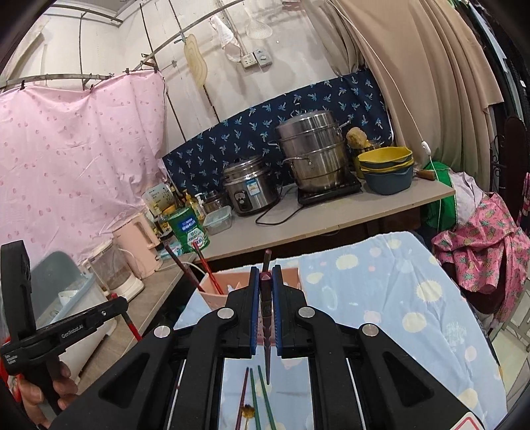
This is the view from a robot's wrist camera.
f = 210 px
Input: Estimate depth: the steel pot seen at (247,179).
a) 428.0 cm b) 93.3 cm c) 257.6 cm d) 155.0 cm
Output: b
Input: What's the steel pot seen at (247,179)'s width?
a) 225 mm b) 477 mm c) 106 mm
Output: a
